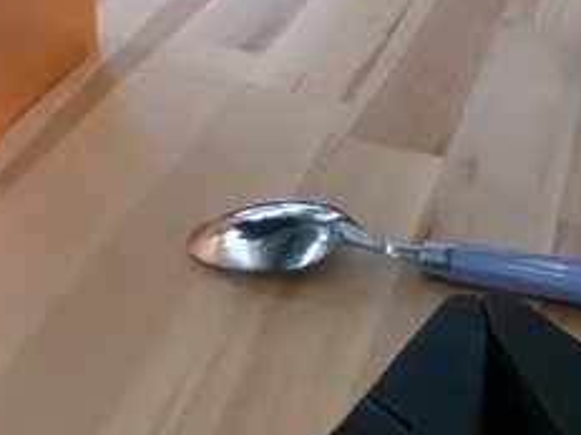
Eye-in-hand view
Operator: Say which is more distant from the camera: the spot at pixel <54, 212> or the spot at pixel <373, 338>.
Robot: spot at pixel <54, 212>
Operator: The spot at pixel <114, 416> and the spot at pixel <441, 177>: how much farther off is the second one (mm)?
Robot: 69
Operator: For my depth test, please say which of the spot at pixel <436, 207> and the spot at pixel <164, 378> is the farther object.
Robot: spot at pixel <436, 207>
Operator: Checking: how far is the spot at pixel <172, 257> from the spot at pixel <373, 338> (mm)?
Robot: 70
